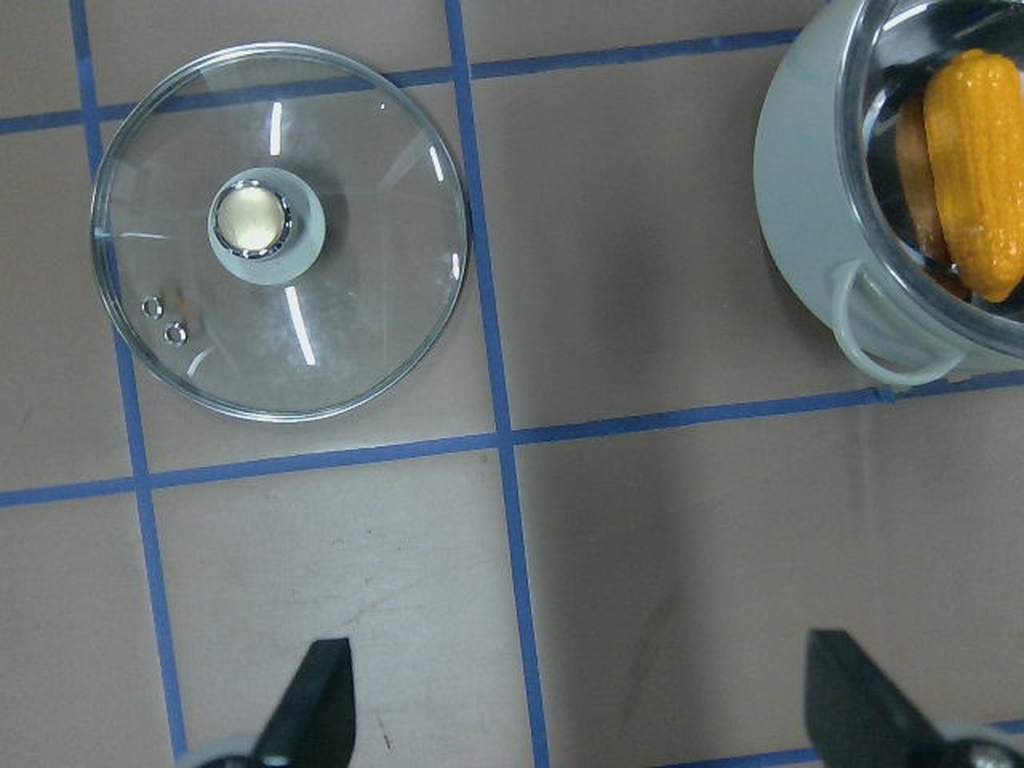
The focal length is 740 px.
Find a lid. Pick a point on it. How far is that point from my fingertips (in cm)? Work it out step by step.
Where the fingertips would meet: at (573, 652), depth ≈ 16.0 cm
Lid: at (354, 303), depth ≈ 47.9 cm
Forward = object depth − fingertip depth = 47.9 − 16.0 = 31.9 cm
Right of the fingertips ≈ -11.8 cm
Down from the fingertips ≈ -11.0 cm
Straight-line distance = √(forward² + right² + down²) = √(31.9² + (-11.8)² + (-11.0)²) = 35.7 cm
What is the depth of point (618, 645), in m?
0.493
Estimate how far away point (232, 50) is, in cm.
46.4
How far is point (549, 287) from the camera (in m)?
0.480
